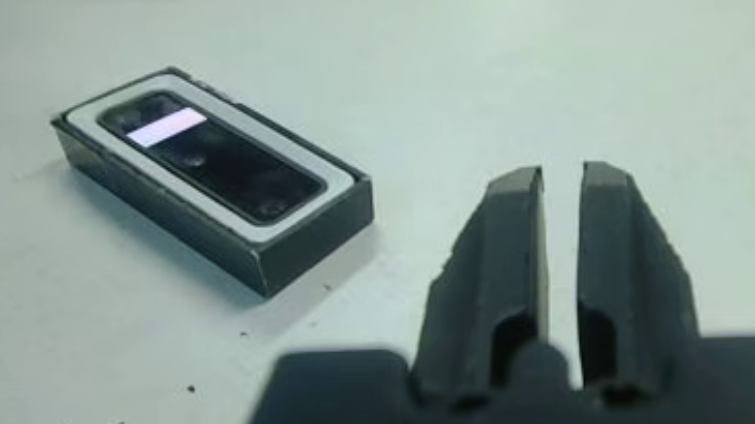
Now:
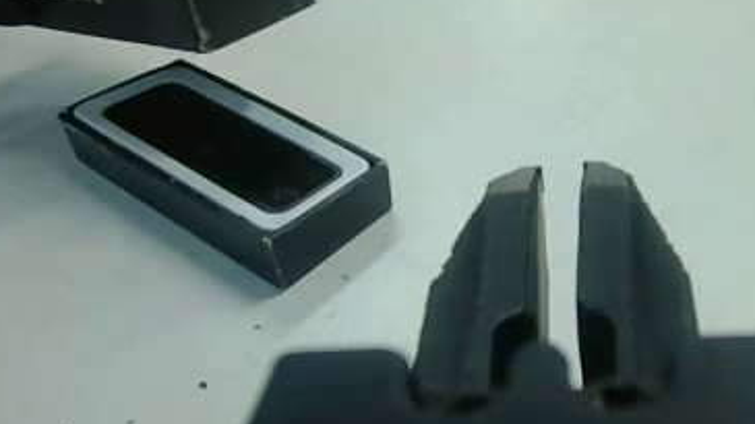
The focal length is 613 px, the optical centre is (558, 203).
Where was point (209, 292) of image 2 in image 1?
[197, 300]
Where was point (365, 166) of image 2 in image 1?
[350, 181]
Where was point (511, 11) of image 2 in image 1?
[496, 22]
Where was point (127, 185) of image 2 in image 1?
[117, 190]
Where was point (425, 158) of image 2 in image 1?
[407, 170]
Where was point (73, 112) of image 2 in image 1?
[66, 118]
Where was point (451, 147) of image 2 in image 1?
[433, 160]
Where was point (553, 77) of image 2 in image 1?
[534, 92]
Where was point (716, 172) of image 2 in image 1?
[685, 193]
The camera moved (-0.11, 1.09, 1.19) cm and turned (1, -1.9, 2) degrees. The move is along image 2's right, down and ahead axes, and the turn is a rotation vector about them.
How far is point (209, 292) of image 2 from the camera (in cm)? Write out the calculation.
Match in image 1: (197, 300)
Lens distortion: small
Corrected for the turn = (197, 300) rotated by (-1, 1.9, -2) degrees = (227, 321)
Disparity in y = 321 - 292 = 29 px
Pixels from centre = 321 - 203 = 118 px
Depth = (focal length · move down - pixels from centre · move ahead) / disparity = (613 · 1.09 - 118 · 1.19) / 29 = (668.17 - 140.42) / 29 = 527.75 / 29 = 18.2 cm
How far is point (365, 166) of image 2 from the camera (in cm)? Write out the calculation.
Match in image 1: (350, 181)
Lens distortion: small
Corrected for the turn = (350, 181) rotated by (-1, 1.9, -2) degrees = (372, 199)
Disparity in y = 199 - 166 = 33 px
Pixels from centre = 199 - 203 = -4 px
Depth = (focal length · move down - pixels from centre · move ahead) / disparity = (613 · 1.09 - (-4) · 1.19) / 33 = (668.17 - (-4.76)) / 33 = 672.93 / 33 = 20.4 cm
